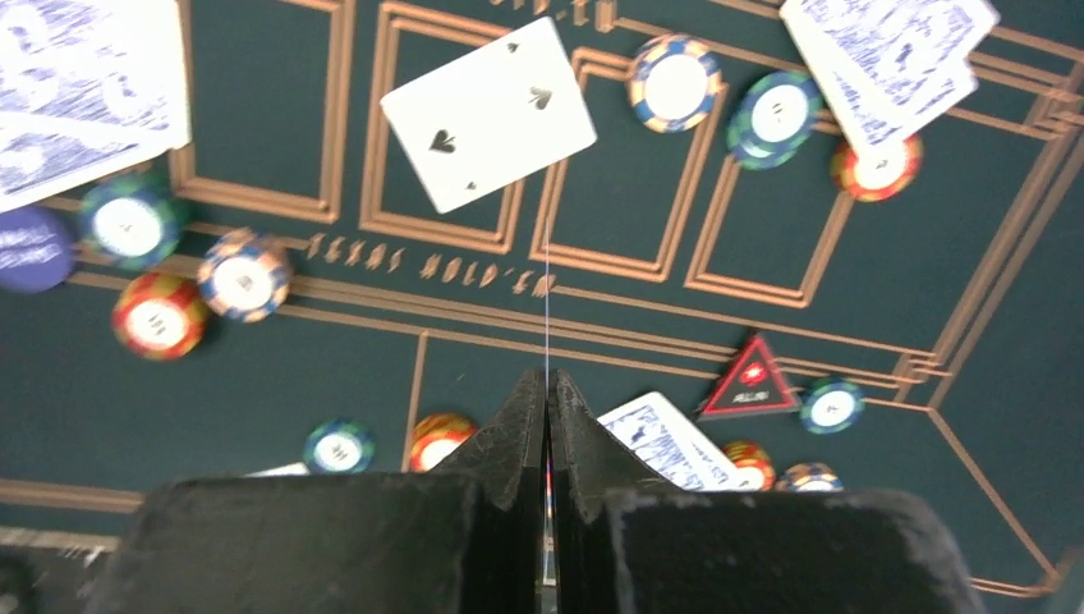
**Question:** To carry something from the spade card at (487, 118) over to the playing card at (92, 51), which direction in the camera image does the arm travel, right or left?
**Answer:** Left

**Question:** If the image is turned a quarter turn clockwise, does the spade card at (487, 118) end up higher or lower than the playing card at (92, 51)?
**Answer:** Lower

